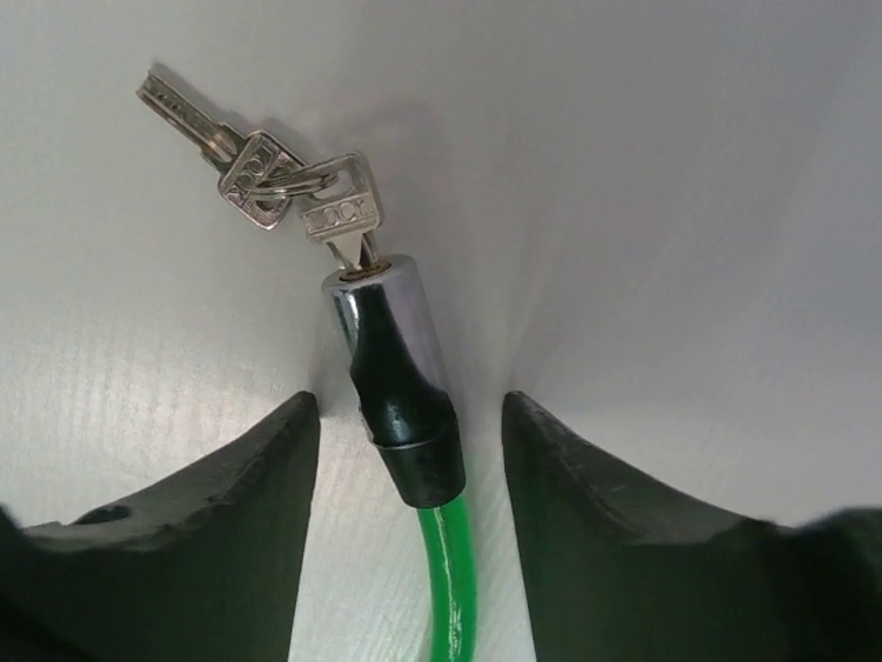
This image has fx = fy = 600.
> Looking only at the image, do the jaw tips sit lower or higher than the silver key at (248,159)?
In the image, the jaw tips appear lower than the silver key at (248,159).
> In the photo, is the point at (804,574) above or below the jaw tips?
The point at (804,574) appears below the jaw tips in the photo.
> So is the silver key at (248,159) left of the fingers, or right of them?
I'd say left.
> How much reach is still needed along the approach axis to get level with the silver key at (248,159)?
About 0.031 m along the axis.
